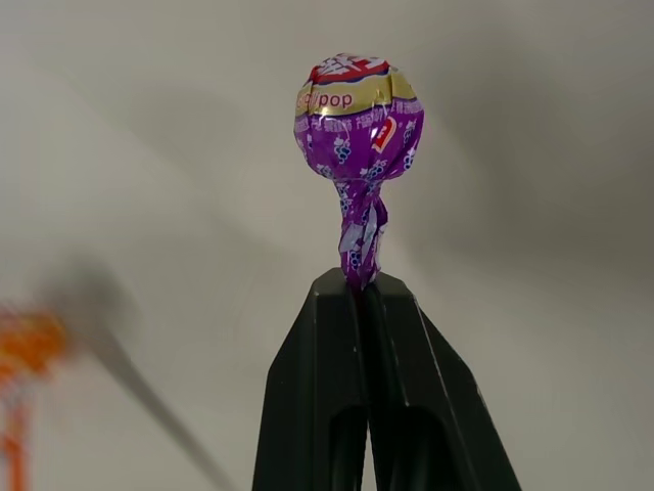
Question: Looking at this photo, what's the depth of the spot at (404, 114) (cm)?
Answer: Somewhere near 8.5 cm.

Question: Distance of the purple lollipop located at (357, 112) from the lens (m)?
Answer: Somewhere near 0.082 m.

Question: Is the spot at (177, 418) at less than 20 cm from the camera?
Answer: Yes.

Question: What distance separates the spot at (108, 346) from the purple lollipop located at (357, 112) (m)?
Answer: Roughly 0.136 m.

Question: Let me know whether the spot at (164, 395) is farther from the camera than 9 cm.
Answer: Yes.

